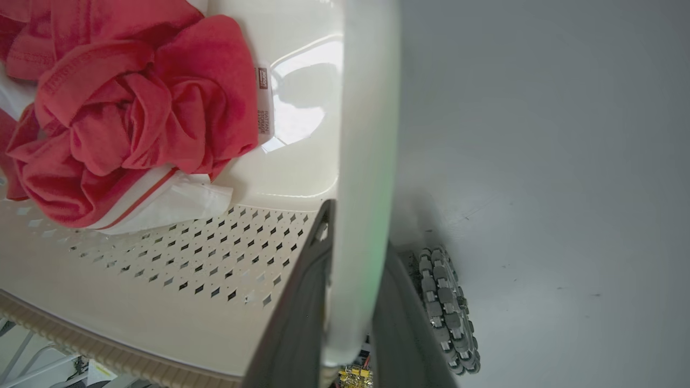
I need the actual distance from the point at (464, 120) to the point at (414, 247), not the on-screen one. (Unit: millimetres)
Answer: 244
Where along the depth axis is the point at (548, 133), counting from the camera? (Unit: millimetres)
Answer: 386
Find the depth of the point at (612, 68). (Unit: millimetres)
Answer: 324
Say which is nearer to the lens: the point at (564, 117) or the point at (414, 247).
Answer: point at (564, 117)
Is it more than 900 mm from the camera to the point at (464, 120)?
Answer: no
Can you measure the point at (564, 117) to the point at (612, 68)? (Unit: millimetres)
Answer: 76
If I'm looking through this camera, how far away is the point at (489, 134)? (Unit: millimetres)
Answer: 411
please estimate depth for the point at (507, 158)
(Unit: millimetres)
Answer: 417
